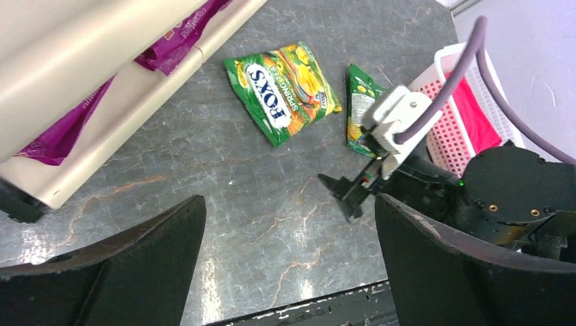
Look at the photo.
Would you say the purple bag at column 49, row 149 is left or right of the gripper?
left
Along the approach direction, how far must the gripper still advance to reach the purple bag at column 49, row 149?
75 millimeters
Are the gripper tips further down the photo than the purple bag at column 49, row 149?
yes
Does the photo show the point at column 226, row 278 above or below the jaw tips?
below
